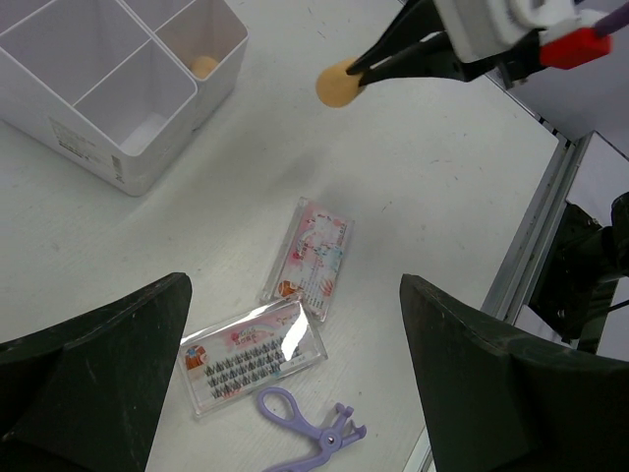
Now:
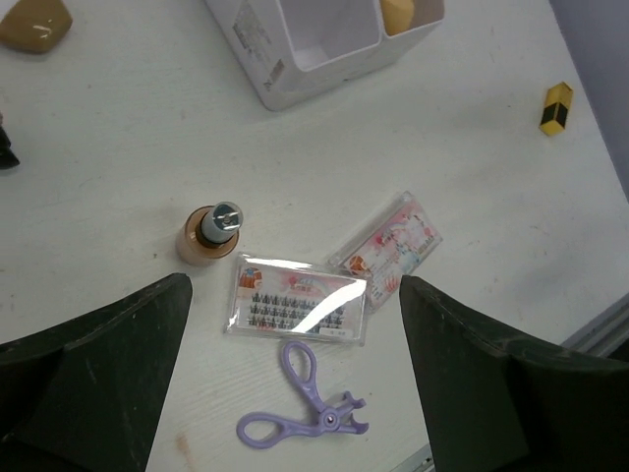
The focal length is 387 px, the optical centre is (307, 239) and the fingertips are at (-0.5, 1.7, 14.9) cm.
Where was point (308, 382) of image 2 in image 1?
[294, 418]
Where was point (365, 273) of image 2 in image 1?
[297, 293]
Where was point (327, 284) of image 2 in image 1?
[268, 322]
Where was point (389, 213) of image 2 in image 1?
[295, 226]
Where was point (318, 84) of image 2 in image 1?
[165, 152]
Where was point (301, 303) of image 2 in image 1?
[252, 352]
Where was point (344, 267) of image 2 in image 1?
[276, 298]
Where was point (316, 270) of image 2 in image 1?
[253, 315]
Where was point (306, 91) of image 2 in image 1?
[157, 166]
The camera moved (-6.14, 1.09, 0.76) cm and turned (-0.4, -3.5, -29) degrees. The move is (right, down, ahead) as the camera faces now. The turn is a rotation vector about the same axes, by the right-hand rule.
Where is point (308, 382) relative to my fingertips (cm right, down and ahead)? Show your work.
Same point in image 1: (294, 418)
Lens distortion: small
Without the rotation = (294, 418) rotated by (0.4, 3.5, 29) degrees = (233, 391)
Shift in x = 233 − 308 = -75 px
Pixels from centre = 233 − 307 = -74 px
Depth = (focal length × move right − pixels from centre × move ahead) ÷ shift = (387 × (-6.14) − (-74) × 0.76) ÷ (-75) = (-2376.18 − (-56.24)) ÷ (-75) = -2319.94 ÷ (-75) = 30.9 cm
Right of the camera = (x − centre x) × depth ÷ focal length = (308 − 307) × 30.9 ÷ 387 = 0.1 cm
Down from the camera = (y − centre y) × depth ÷ focal length = (382 − 239) × 30.9 ÷ 387 = 11.4 cm
From the fingertips = (right, down, depth) − fingertips = (0.1, 11.4, 30.9) − (-0.5, 1.7, 14.9) = (0.6, 9.7, 16.0) cm
Would the fingertips close on that exact spot? no
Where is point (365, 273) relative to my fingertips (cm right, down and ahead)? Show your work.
Same point in image 1: (297, 293)
Lens distortion: small
Without the rotation = (297, 293) rotated by (0.4, 3.5, 29) degrees = (295, 285)
Shift in x = 295 − 365 = -70 px
Pixels from centre = 295 − 307 = -12 px
Depth = (focal length × move right − pixels from centre × move ahead) ÷ shift = (387 × (-6.14) − (-12) × 0.76) ÷ (-70) = (-2376.18 − (-9.12)) ÷ (-70) = -2367.06 ÷ (-70) = 33.8 cm
Right of the camera = (x − centre x) × depth ÷ focal length = (365 − 307) × 33.8 ÷ 387 = 5.1 cm
Down from the camera = (y − centre y) × depth ÷ focal length = (273 − 239) × 33.8 ÷ 387 = 3.0 cm
From the fingertips = (right, down, depth) − fingertips = (5.1, 3.0, 33.8) − (-0.5, 1.7, 14.9) = (5.6, 1.3, 18.9) cm
Would the fingertips close on that exact spot? no
